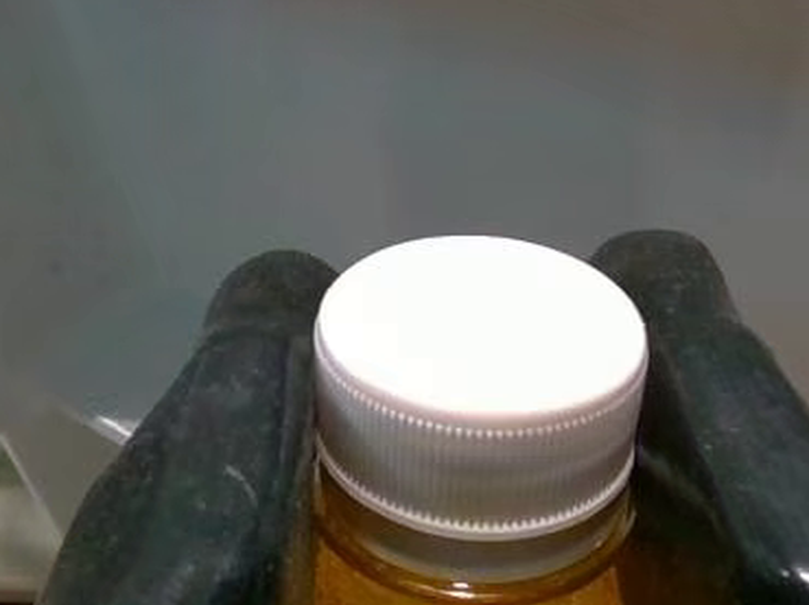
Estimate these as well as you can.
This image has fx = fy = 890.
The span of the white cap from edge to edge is 0.026 m.
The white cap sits 0.066 m from the camera.
